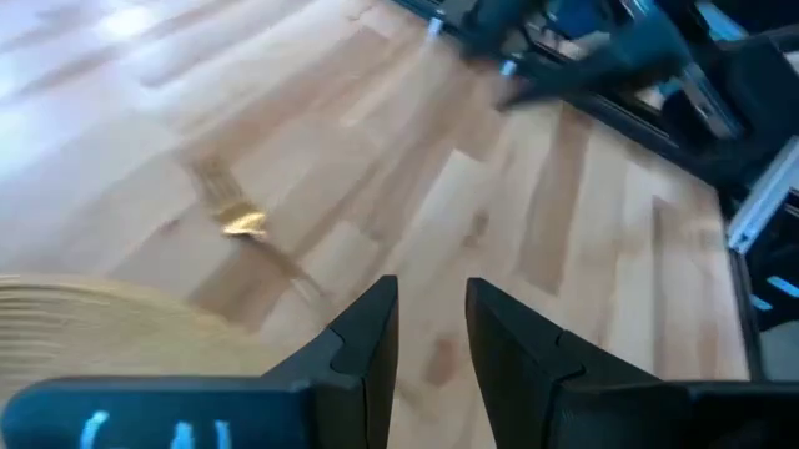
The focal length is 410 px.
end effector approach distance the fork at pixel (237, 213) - 17 cm
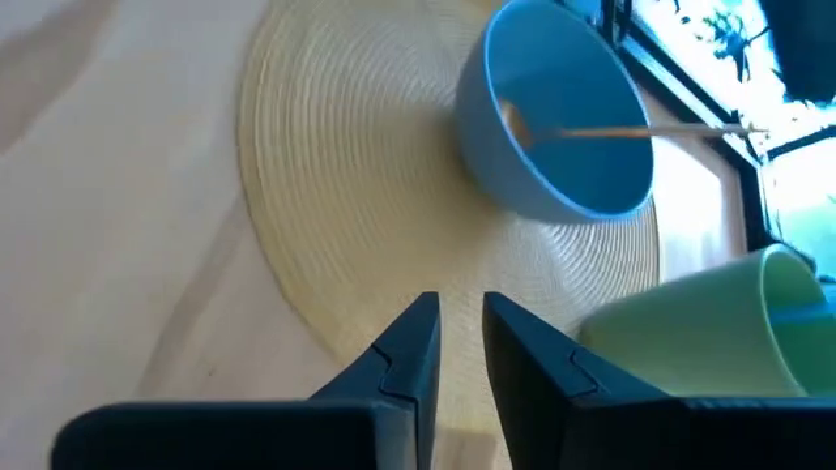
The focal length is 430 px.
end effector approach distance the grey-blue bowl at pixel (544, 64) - 22 cm
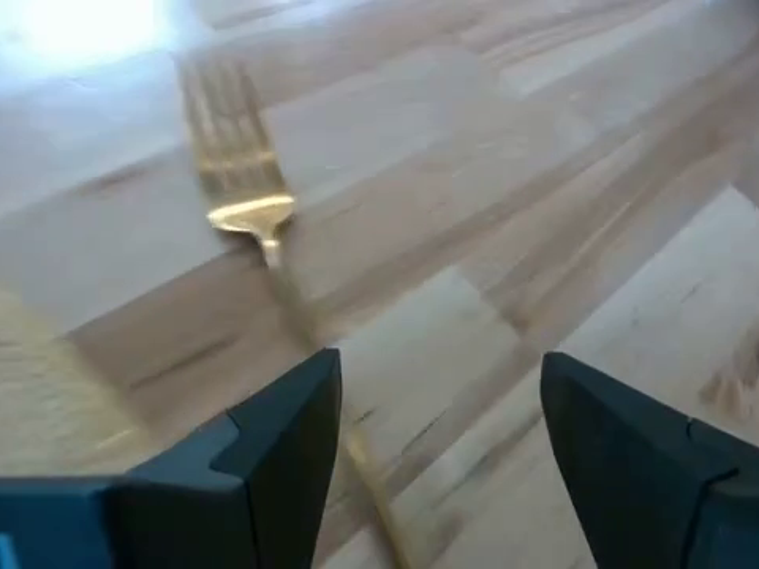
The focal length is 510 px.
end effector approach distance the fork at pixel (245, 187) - 8 cm
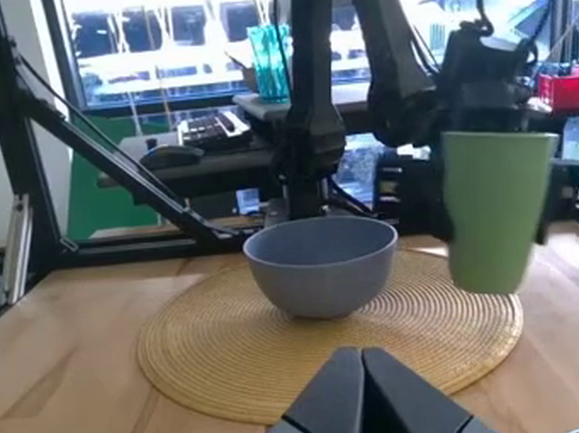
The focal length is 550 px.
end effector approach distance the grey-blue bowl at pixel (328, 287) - 34 cm
